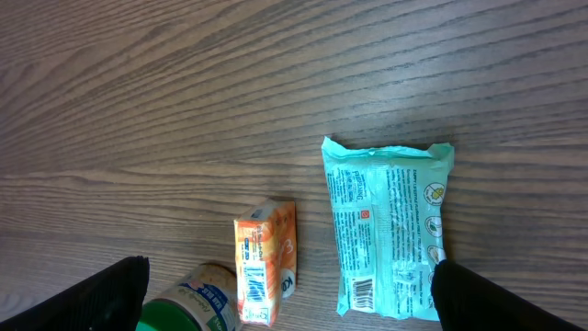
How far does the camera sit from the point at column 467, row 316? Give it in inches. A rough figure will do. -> 3in.
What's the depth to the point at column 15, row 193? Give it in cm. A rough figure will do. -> 37cm.
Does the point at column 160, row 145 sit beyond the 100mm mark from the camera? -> Yes.
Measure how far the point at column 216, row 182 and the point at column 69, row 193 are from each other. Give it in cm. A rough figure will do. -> 20cm.
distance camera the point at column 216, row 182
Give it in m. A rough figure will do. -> 0.25m.
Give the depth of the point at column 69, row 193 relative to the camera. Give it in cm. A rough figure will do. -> 33cm.
